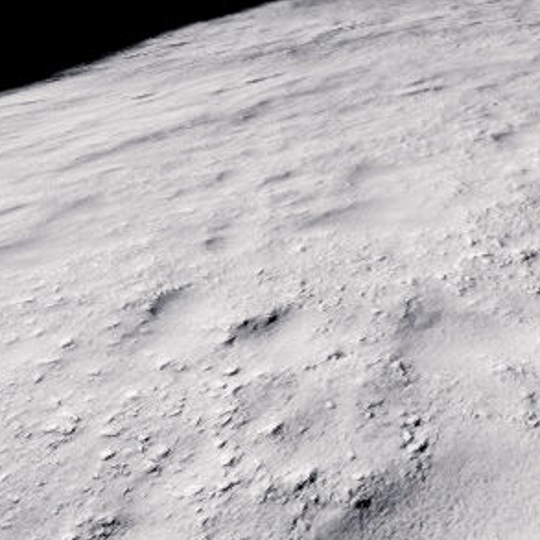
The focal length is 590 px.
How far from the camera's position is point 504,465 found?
303cm

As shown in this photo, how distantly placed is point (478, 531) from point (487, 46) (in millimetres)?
16040

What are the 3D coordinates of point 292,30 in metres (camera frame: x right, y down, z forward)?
(0.99, -10.58, 24.73)

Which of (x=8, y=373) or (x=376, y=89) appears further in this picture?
(x=376, y=89)

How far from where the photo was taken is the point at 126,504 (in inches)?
127

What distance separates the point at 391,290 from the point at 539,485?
6.95 ft

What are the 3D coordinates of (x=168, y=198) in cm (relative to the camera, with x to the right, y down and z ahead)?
(-142, -106, 834)

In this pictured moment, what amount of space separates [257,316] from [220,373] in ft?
2.51

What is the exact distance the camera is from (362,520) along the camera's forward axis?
2.88 meters

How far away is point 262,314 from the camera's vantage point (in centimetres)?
482

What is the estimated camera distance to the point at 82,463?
3547mm

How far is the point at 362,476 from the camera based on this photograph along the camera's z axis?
3114mm

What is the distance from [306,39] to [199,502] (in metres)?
21.7

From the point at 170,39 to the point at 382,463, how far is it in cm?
2591

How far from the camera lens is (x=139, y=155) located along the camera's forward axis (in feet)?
36.8

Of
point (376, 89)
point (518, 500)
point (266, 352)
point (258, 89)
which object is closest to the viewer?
point (518, 500)

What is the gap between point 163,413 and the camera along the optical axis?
12.7ft

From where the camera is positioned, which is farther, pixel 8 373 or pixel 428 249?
pixel 428 249

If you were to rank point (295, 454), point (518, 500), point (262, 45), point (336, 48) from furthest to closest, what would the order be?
point (262, 45), point (336, 48), point (295, 454), point (518, 500)

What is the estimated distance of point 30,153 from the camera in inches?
505

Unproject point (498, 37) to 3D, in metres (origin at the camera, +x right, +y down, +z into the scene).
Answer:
(7.06, -7.18, 17.08)

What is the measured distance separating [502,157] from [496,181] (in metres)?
1.00
